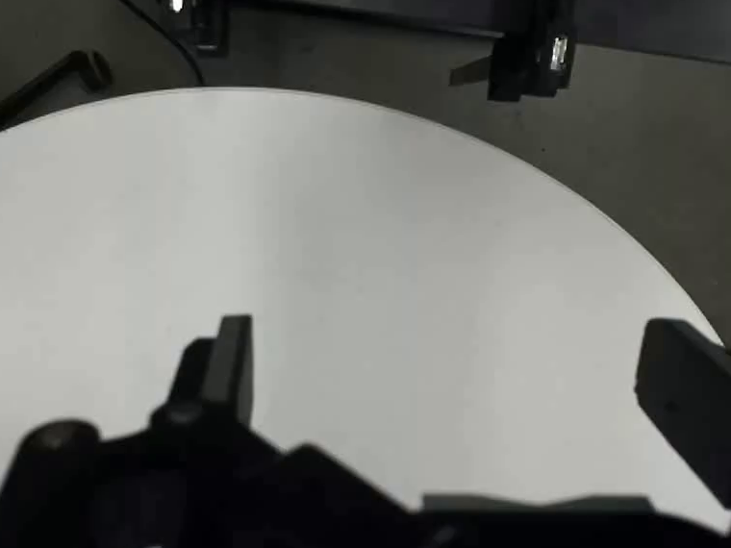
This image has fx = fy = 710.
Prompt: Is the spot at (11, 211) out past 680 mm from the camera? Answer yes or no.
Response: No

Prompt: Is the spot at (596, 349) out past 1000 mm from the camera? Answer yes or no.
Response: No

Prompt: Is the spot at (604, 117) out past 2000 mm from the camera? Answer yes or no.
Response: No

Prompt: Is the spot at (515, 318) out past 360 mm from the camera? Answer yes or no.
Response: Yes

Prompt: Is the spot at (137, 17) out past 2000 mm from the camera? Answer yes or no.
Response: No

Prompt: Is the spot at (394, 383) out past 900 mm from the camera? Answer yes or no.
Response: No

